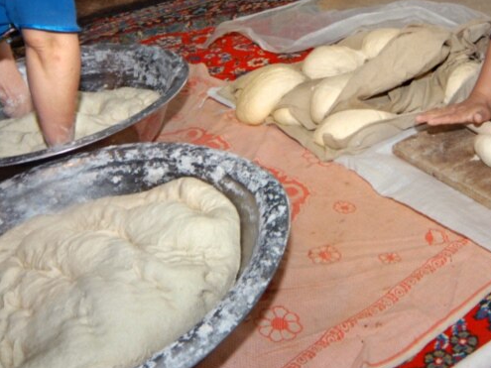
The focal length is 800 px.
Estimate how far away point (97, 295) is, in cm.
134.1
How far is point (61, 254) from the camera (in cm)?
147.3
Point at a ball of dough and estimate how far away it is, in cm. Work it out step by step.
Location: (348, 123)
Edge pixels: (313, 134), (395, 114)
Size in pixels = √((395 − 313)² + (134 − 114)²) = 84 px
True size ≈ 19.7 cm
Distance = focal length × true size ÷ size in pixels = 800 × 19.7 ÷ 84 = 187.6 cm
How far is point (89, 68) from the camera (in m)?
2.085
